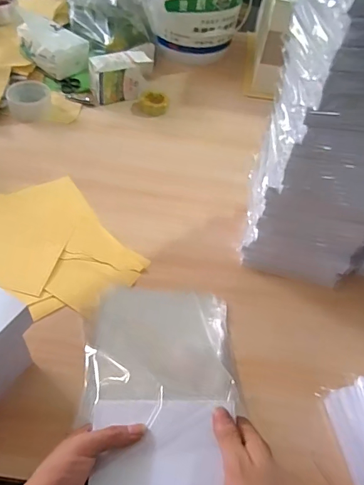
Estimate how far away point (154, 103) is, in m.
0.962
